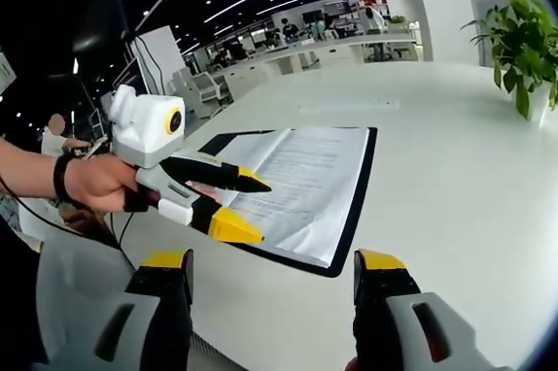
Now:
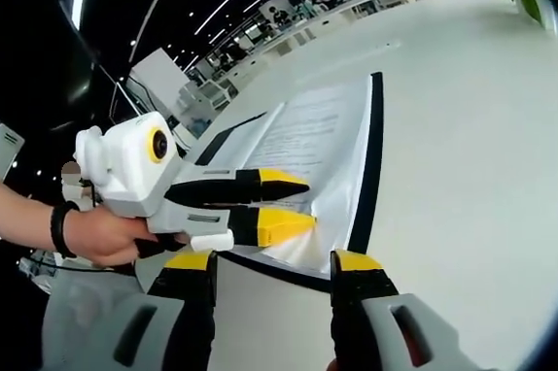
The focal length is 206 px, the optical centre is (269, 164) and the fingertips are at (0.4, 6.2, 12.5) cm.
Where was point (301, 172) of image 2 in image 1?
[304, 191]
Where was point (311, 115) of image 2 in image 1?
[315, 148]
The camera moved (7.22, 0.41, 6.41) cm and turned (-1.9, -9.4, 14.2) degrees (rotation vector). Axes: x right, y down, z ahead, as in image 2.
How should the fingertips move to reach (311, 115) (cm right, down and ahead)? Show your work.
Same point in image 1: (315, 148)
Lens distortion: small
Without the rotation = (315, 148) rotated by (1.9, 9.4, -14.2) degrees = (345, 124)
Shift in x = 345 - 311 = 34 px
Pixels from centre = 345 - 269 = 76 px
Depth = (focal length · move right - pixels from centre · move ahead) / shift = (206 · 7.22 - 76 · 6.41) / 34 = (1487.32 - 487.16) / 34 = 1000.16 / 34 = 29.4 cm
Right of the camera ≈ 6.2 cm
Down from the camera ≈ -7.4 cm
From the fingertips = (right, down, depth) - fingertips = (6.2, -7.4, 29.4) - (0.4, 6.2, 12.5) = (5.8, -13.6, 16.9) cm
Would closing now pinch that exact spot? no
